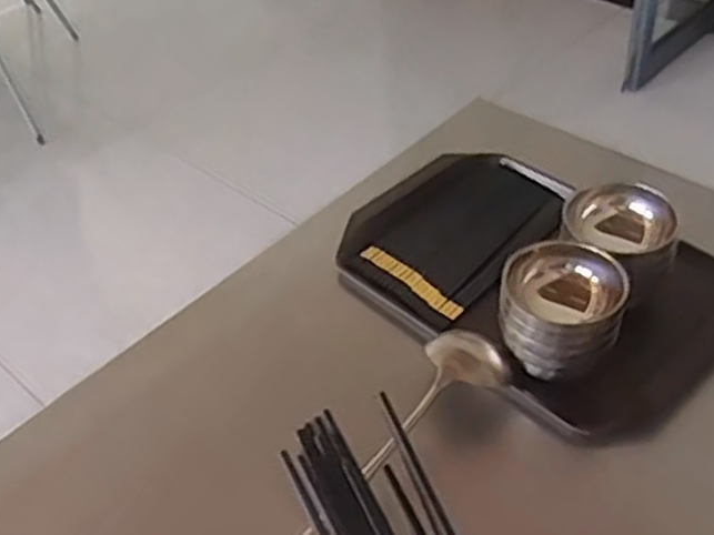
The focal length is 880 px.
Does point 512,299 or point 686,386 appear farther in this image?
point 686,386

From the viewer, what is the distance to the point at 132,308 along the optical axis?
223.2cm

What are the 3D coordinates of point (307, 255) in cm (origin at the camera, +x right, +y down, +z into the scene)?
(-6.0, -1.4, 105.3)

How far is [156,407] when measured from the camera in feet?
3.318

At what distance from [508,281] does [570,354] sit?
0.090m

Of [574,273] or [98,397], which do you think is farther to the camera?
[98,397]

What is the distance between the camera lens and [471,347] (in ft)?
2.873

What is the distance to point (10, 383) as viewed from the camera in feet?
6.402

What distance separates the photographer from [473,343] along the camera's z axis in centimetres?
88.0

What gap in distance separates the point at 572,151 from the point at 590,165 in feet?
0.110

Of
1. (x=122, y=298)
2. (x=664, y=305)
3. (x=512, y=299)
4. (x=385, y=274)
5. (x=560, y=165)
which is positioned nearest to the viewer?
(x=512, y=299)

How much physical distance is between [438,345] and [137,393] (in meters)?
0.364

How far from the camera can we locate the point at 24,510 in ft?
3.035

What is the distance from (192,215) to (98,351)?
0.553m

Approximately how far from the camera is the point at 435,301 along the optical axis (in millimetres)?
970

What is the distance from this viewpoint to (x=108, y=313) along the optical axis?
225.7cm

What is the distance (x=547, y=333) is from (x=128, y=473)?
1.633ft

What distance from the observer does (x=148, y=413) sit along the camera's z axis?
1.007m

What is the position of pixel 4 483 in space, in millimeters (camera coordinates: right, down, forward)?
(-370, 227, 924)

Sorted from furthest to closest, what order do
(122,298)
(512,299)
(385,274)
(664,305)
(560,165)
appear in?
(122,298), (560,165), (385,274), (664,305), (512,299)

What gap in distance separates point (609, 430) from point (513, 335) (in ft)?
0.634

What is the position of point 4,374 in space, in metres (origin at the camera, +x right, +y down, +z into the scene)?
(-0.788, 0.240, 1.968)

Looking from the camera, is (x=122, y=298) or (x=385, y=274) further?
(x=122, y=298)
